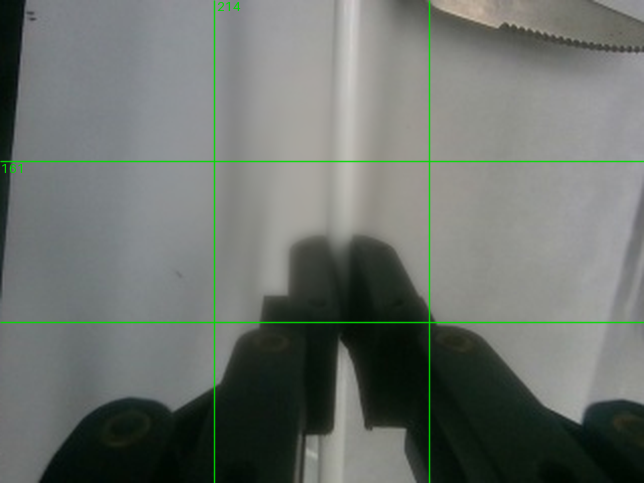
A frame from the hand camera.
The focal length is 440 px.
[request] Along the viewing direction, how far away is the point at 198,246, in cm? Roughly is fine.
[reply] 15
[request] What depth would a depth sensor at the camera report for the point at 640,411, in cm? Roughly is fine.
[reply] 6
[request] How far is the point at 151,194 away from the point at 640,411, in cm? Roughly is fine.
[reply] 14
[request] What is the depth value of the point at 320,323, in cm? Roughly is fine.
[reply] 7
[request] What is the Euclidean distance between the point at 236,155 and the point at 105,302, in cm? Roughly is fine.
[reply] 7
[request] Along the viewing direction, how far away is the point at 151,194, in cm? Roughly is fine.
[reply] 15
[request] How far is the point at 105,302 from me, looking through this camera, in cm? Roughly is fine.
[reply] 15
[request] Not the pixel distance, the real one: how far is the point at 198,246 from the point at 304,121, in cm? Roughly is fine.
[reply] 6
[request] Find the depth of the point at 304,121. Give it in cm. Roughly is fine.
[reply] 15
